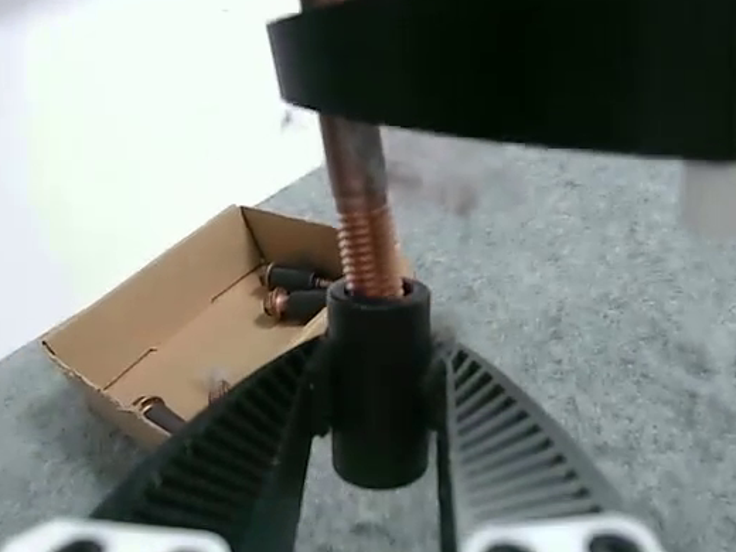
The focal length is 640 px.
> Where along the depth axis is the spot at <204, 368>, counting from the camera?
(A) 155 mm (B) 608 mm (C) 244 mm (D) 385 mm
(D)
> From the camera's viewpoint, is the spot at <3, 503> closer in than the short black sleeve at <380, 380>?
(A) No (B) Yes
(A)
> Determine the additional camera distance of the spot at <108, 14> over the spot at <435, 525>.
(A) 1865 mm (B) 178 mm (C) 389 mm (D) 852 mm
(B)
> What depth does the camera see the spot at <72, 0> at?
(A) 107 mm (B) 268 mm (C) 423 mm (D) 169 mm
(C)
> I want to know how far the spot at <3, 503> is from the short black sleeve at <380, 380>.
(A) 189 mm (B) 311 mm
(B)
